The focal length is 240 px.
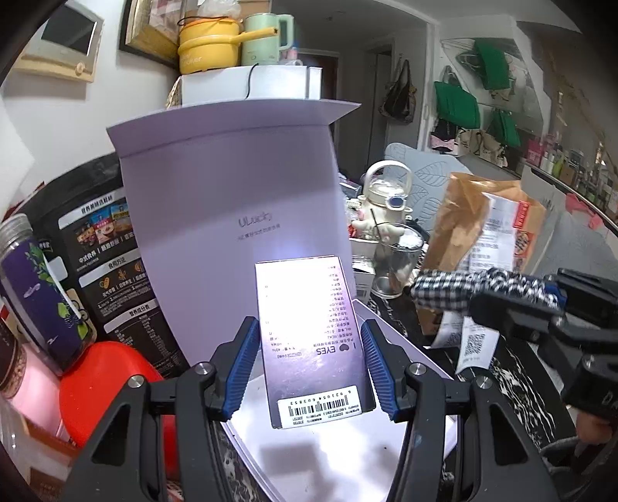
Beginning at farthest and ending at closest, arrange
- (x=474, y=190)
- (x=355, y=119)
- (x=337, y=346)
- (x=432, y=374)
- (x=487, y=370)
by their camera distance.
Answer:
1. (x=355, y=119)
2. (x=487, y=370)
3. (x=474, y=190)
4. (x=337, y=346)
5. (x=432, y=374)

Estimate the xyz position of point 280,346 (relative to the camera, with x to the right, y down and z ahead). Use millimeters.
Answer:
(-13, 40, 107)

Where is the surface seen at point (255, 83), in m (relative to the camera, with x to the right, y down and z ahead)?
(-0.181, -0.617, 0.637)

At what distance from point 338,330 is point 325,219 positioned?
6.58 inches

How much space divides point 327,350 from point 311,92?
0.898 metres

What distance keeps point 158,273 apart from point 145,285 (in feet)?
0.068

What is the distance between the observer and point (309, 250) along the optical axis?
0.255m

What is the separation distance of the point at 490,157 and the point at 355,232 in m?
2.308

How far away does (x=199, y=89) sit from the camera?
0.589 meters

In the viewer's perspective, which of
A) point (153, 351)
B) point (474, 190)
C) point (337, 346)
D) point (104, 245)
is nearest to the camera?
point (337, 346)

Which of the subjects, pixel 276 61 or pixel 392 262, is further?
pixel 276 61

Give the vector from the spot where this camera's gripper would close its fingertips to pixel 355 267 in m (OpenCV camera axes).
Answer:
(0.071, -0.026, 0.213)

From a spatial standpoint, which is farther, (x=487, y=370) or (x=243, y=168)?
(x=487, y=370)

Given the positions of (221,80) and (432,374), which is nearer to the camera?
(432,374)

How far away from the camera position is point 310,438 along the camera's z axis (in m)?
0.207

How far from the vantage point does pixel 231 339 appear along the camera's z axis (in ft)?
0.728

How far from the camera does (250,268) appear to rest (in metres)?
0.222

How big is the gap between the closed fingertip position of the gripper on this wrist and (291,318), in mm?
18

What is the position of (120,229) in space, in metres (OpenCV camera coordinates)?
(-0.158, -0.027, 0.153)

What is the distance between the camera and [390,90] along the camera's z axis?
1659 mm

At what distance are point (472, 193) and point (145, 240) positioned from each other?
0.344 meters

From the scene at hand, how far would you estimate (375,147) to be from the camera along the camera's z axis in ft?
8.741

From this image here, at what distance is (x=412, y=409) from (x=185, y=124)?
21.5cm

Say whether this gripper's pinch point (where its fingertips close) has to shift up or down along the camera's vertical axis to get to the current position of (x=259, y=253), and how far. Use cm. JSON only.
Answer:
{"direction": "up", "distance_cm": 4.2}

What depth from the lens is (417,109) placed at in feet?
5.006

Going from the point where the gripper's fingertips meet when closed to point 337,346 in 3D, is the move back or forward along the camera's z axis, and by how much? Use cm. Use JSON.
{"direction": "back", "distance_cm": 2.1}

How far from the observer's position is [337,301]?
0.405 feet
